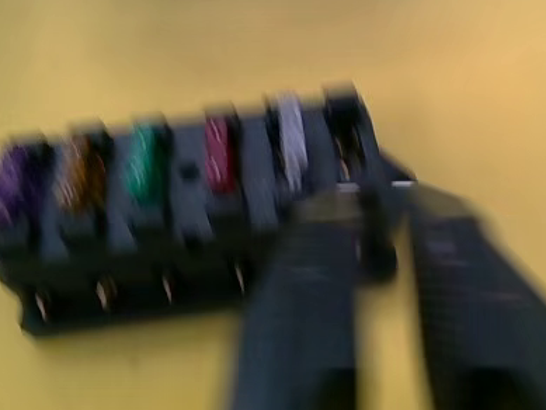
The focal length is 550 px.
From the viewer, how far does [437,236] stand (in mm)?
76

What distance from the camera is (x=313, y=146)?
13.8 centimetres

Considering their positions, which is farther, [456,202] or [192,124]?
[192,124]

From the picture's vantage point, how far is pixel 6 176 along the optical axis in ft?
0.462

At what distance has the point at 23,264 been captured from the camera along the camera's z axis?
0.138 m

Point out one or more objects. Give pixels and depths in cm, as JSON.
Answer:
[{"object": "box", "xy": [181, 205], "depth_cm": 13.6}]

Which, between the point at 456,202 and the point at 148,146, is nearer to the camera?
the point at 456,202

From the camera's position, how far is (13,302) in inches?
6.29

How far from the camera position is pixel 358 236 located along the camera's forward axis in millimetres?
78

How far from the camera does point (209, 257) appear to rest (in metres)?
0.139

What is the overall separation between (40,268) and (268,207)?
0.057 meters

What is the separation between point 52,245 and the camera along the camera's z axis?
137 millimetres

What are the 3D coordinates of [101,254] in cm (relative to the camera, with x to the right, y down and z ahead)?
(-4.0, 1.1, 13.7)

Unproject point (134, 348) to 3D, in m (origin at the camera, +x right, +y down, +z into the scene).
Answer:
(-0.035, 0.036, 0.148)

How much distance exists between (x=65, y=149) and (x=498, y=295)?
0.116 metres

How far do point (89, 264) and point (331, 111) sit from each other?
7.1 cm
